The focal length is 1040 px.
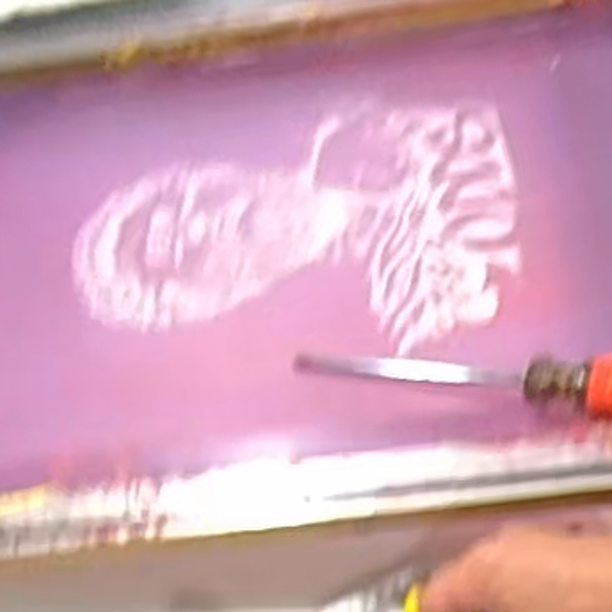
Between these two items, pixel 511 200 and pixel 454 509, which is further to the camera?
pixel 511 200

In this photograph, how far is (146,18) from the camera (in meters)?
0.916

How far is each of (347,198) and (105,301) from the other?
0.184 meters

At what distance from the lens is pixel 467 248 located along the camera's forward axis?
69.9 centimetres

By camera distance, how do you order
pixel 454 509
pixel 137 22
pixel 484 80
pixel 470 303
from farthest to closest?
pixel 137 22 → pixel 484 80 → pixel 470 303 → pixel 454 509

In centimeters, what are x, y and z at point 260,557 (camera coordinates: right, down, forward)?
(-2.5, 13.7, 56.3)

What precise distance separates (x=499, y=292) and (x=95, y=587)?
0.304 meters

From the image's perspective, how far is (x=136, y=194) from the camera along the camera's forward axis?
30.79 inches

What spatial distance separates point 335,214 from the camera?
0.749 meters

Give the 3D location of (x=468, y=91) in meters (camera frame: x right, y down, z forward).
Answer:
(0.124, -0.162, 0.800)

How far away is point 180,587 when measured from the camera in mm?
573

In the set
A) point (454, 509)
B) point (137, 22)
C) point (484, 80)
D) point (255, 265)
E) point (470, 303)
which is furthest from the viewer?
point (137, 22)

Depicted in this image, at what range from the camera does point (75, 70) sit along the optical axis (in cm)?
90.3

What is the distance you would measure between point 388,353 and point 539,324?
97mm

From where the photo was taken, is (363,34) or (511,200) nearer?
(511,200)

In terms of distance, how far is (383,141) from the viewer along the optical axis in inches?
31.21

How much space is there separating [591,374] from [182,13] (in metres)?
0.522

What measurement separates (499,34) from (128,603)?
0.530 m

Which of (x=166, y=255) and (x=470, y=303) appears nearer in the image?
(x=470, y=303)

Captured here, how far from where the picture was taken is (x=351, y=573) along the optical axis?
0.568 metres

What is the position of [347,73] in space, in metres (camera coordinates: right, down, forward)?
(0.034, -0.180, 0.833)

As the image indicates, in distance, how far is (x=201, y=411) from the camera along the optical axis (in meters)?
0.647

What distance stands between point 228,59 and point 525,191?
11.09 inches
